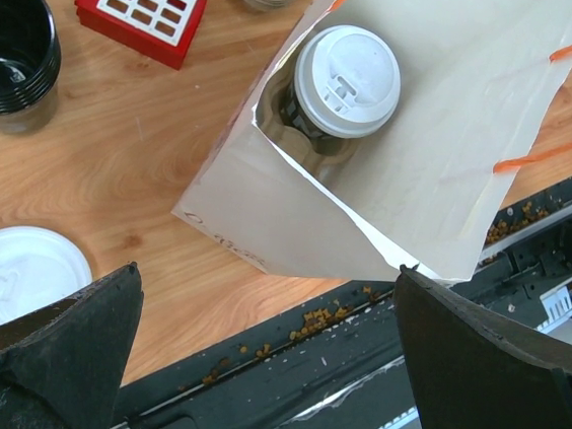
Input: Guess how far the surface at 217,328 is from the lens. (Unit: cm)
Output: 40.5 centimeters
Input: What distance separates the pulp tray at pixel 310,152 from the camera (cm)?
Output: 41.5 centimeters
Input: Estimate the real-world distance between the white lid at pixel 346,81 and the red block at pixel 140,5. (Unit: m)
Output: 0.198 meters
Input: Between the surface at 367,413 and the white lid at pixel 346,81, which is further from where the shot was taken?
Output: the surface at 367,413
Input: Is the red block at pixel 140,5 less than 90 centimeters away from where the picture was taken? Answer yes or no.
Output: yes
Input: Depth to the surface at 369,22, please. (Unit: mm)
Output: 367 millimeters
